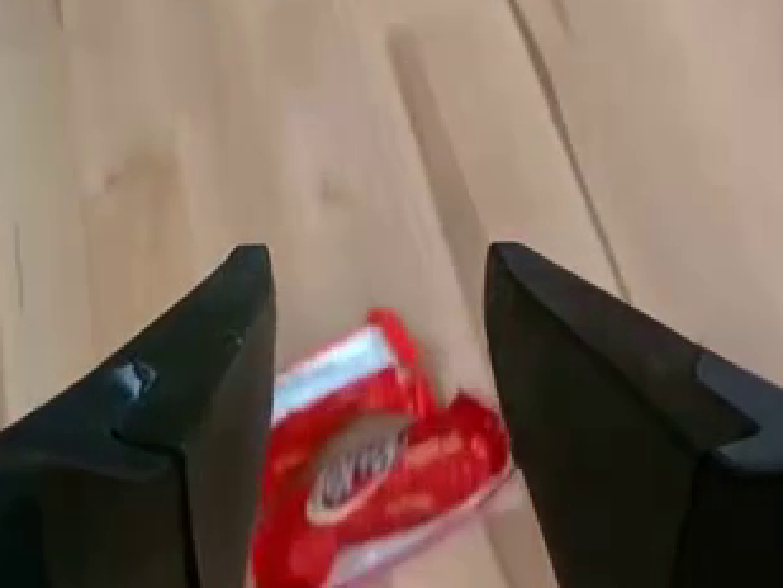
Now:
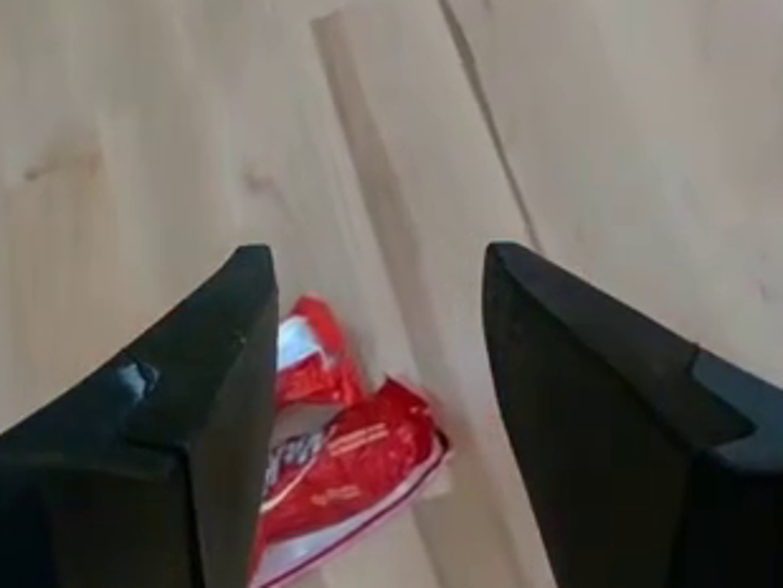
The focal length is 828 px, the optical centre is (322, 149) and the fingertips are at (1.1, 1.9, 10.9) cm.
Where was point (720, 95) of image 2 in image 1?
out of view
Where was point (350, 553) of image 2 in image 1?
[421, 560]
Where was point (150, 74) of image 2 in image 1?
[226, 86]
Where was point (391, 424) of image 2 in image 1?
[464, 436]
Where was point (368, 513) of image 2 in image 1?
[440, 522]
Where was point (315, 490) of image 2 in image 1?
[389, 498]
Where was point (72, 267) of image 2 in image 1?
[149, 273]
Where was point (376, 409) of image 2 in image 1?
[449, 421]
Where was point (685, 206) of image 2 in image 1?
[765, 228]
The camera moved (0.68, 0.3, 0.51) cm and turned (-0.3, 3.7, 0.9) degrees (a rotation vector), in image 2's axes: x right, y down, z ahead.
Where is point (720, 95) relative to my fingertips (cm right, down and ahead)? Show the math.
In image 1: out of view, so can't triangulate
Estimated depth ≈ 23.2 cm
Right of the camera = (x - centre x) · depth / focal length = (720 - 322) · 23.2 / 828 = 11.2 cm
Down from the camera = (y - centre y) · depth / focal length = (95 - 149) · 23.2 / 828 = -1.5 cm
Offset = (right, down, depth) - fingertips = (11.2, -1.5, 23.2) - (1.1, 1.9, 10.9) = (10.1, -3.4, 12.3) cm
Between the fingers? no
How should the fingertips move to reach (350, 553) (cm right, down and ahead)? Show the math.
In image 1: (421, 560)
Lens distortion: small
Corrected for the turn = (421, 560) rotated by (0.3, -3.7, -0.9) degrees = (373, 551)
Disparity in x = 373 - 350 = 23 px
Pixels from centre = 373 - 322 = 51 px
Depth = (focal length · move right - pixels from centre · move ahead) / disparity = (828 · 0.68 - 51 · 0.51) / 23 = (563.04 - 26.01) / 23 = 537.03 / 23 = 23.3 cm
Right of the camera = (x - centre x) · depth / focal length = (350 - 322) · 23.3 / 828 = 0.8 cm
Down from the camera = (y - centre y) · depth / focal length = (553 - 149) · 23.3 / 828 = 11.4 cm
Offset = (right, down, depth) - fingertips = (0.8, 11.4, 23.3) - (1.1, 1.9, 10.9) = (-0.3, 9.5, 12.4) cm
Between the fingers? no
